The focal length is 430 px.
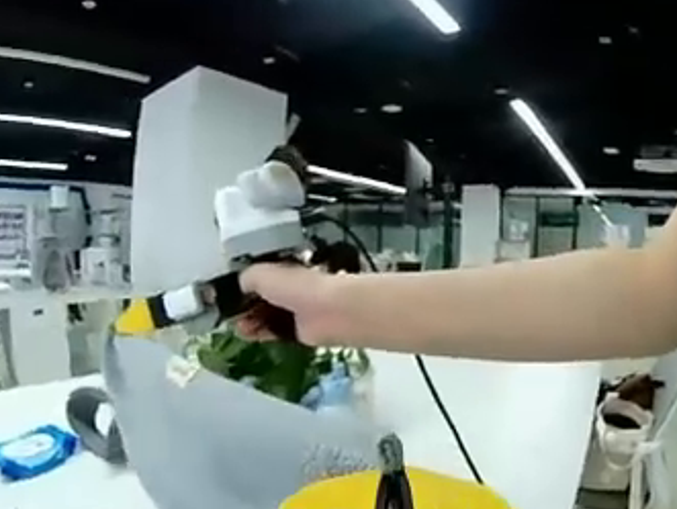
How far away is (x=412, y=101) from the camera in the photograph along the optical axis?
4.15 meters

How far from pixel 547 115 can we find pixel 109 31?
4253 mm

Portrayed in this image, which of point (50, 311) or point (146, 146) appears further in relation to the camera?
point (146, 146)

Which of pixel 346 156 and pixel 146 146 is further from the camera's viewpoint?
pixel 346 156

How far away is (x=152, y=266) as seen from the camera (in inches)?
141.84

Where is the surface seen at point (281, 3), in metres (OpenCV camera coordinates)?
(-0.476, -1.795, 2.732)

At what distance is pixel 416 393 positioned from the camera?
3.487 feet

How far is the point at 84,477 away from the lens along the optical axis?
1.808ft

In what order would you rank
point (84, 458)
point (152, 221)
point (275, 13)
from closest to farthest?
1. point (84, 458)
2. point (275, 13)
3. point (152, 221)

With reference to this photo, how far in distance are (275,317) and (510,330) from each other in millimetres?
185

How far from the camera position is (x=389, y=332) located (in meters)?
0.28

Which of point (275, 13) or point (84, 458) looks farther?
point (275, 13)

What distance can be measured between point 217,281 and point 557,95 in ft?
13.54

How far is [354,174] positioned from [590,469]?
4.73m

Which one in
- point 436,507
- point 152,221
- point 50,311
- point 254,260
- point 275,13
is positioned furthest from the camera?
point 152,221

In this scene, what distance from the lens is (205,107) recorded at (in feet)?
11.31

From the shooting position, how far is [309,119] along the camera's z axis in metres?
4.74

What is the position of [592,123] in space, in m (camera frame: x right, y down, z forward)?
(2.658, -1.455, 3.923)

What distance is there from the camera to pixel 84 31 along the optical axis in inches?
110.57

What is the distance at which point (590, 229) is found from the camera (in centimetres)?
493.6

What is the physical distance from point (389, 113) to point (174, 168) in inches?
91.42

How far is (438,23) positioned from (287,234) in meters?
2.58

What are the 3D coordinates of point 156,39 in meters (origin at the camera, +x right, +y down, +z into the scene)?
(-1.596, -1.785, 3.109)
